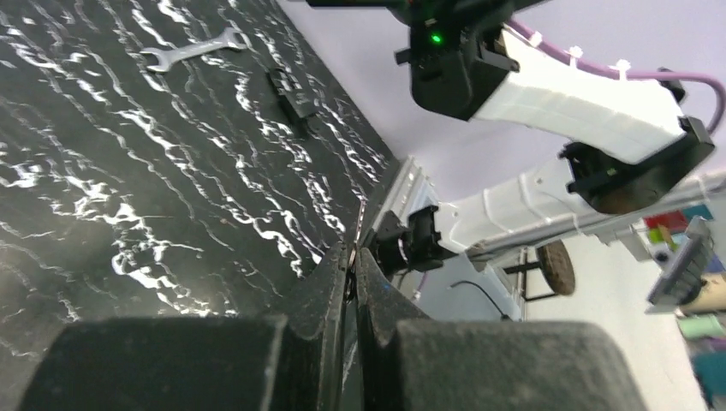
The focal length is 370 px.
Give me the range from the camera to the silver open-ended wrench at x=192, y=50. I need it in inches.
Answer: 19.9 in.
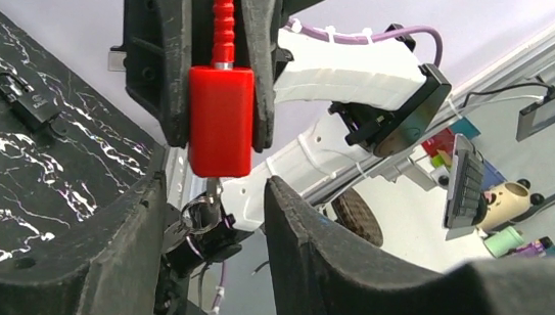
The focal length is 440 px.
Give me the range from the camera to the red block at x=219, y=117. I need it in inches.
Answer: 4.8 in.
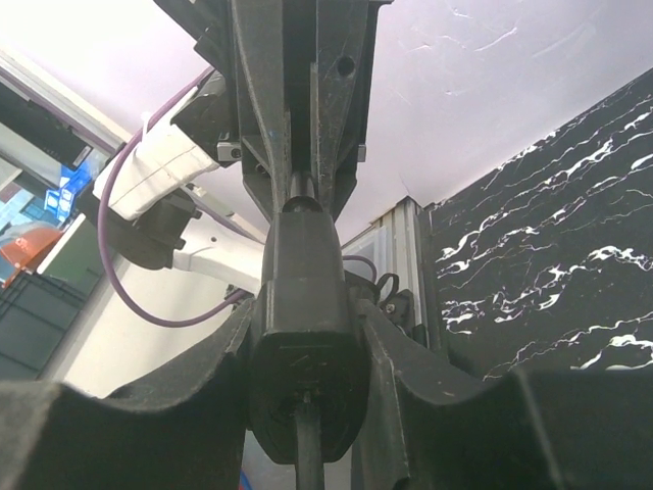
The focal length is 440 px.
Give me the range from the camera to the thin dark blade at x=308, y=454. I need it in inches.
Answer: 3.7 in.
